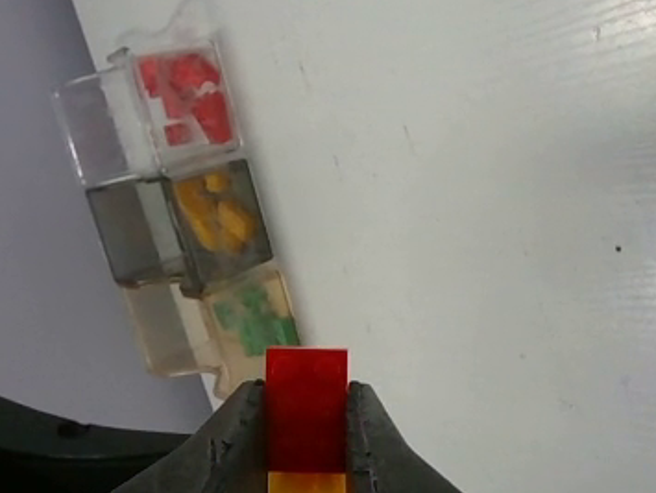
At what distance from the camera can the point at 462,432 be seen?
0.412m

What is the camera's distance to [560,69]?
29.4 cm

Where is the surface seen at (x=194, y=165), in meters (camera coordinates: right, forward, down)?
(-0.087, 0.484, -0.053)

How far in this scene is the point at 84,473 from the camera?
7.01 inches

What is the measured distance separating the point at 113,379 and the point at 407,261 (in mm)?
407

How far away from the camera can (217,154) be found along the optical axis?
496mm

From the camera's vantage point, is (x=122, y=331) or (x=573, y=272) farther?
(x=122, y=331)

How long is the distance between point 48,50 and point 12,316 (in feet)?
0.808

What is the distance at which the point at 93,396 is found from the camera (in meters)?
0.689

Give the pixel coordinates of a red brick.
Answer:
[305, 405]

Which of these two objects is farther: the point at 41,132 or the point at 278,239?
the point at 41,132

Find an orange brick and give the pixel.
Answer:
[305, 490]

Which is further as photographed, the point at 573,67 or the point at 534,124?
the point at 534,124

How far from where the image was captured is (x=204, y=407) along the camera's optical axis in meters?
0.749

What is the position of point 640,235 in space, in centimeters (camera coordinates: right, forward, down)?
(12.4, 28.7, -0.4)

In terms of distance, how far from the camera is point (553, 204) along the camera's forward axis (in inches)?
12.42

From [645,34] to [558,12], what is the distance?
0.037 metres

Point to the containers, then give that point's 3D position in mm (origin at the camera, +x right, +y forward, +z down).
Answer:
[95,122], at (-188, 597, -99)

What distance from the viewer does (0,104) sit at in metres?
0.659

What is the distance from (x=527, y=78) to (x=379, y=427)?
0.754 ft
